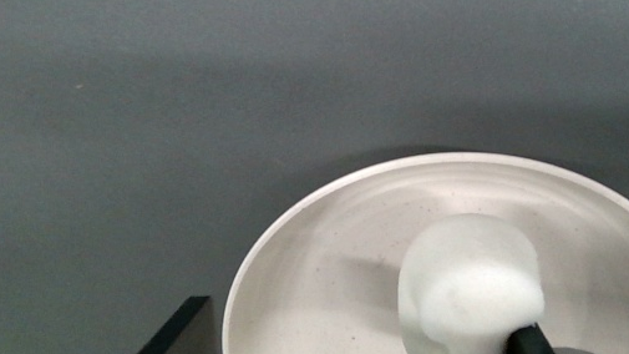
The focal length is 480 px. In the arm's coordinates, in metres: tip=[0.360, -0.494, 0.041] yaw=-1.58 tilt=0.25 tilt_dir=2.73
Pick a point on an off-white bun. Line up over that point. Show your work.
Off-white bun: pixel (470, 286)
Where the gripper would land: (374, 251)
Offset right in the picture ≈ 0.036 m
Offset up in the picture ≈ 0.032 m, after correcting for the viewing angle (in raw pixels, the point is below the landing spot)
Picture right, in the arm's axes = (cos(yaw), sin(yaw)) = (cos(-1.58), sin(-1.58)) = (-0.009, -1.000)
Picture up, in the arm's axes = (-sin(yaw), cos(yaw)) = (1.000, -0.009)
Move = offset right × picture right + offset up × picture up = 0.036 × (-0.009, -1.000) + 0.032 × (1.000, -0.009) = (0.032, -0.036) m
New position = tip + move = (0.360, -0.494) + (0.032, -0.036) = (0.392, -0.530) m
Length of the move = √(0.032² + (-0.036)²) = 0.048 m
Lined up to begin with (within 0.02 m)? 0.048 ≥ 0.02, so no
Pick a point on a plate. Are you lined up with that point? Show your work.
Plate: pixel (321, 302)
Where the gripper would land: (374, 251)
Offset right in the picture ≈ -0.026 m
Offset up in the picture ≈ -0.027 m
Picture right, in the arm's axes = (cos(yaw), sin(yaw)) = (cos(-1.58), sin(-1.58)) = (-0.009, -1.000)
Picture up, in the arm's axes = (-sin(yaw), cos(yaw)) = (1.000, -0.009)
Move = offset right × picture right + offset up × picture up = -0.026 × (-0.009, -1.000) + (-0.027) × (1.000, -0.009) = (-0.027, 0.026) m
New position = tip + move = (0.360, -0.494) + (-0.027, 0.026) = (0.333, -0.468) m
Length of the move = √((-0.027)² + 0.026²) = 0.037 m
Lined up (within 0.02 m)? 0.037 ≥ 0.02, so no
